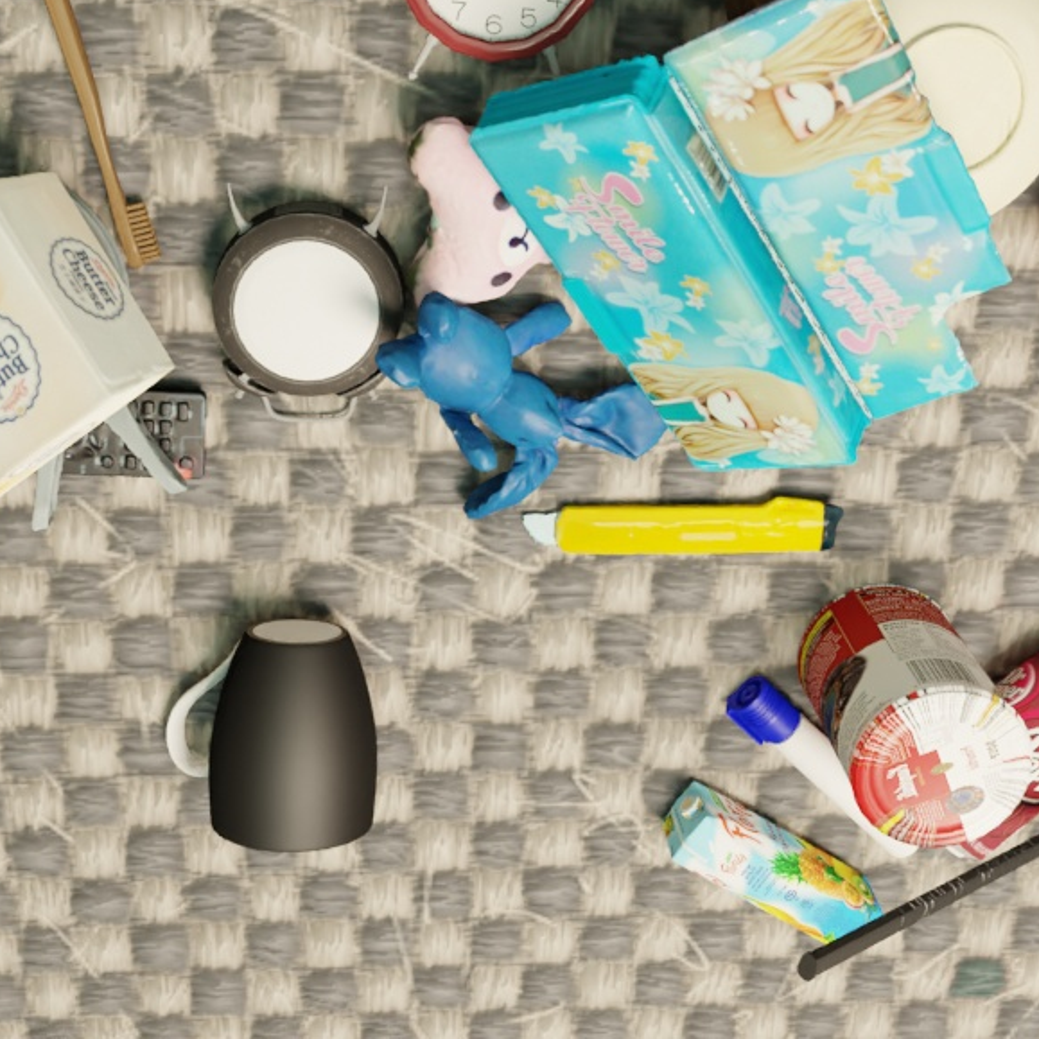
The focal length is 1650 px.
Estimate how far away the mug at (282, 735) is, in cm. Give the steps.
Edge pixels: (278, 618), (278, 853)
True size ≈ 12.0 cm
Size in pixels = 853 − 618 = 235 px
Distance from the camera = focal length × true size ÷ size in pixels = 1650 × 12.0 ÷ 235 = 84.3 cm
